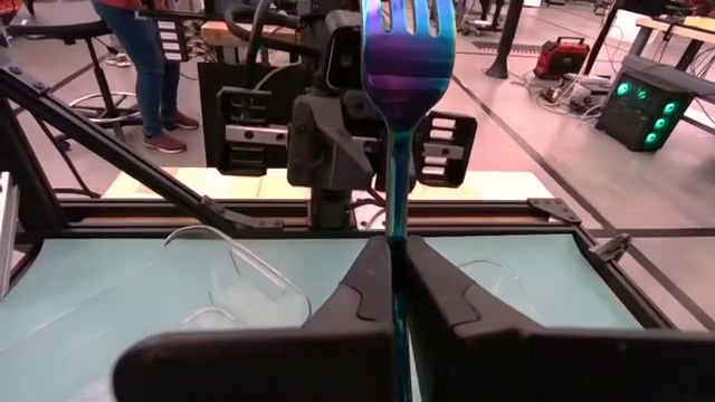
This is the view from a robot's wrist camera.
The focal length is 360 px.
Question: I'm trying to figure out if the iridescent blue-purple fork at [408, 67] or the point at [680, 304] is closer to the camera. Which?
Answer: The iridescent blue-purple fork at [408, 67].

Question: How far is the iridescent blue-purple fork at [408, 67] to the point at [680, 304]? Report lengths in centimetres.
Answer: Approx. 209.7 centimetres.

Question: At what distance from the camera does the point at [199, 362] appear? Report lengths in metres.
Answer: Approx. 0.036 metres.

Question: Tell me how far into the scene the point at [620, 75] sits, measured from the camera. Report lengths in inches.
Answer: Approx. 111.3 inches.

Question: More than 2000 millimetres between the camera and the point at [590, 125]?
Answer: Yes.

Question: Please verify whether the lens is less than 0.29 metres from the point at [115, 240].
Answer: No.

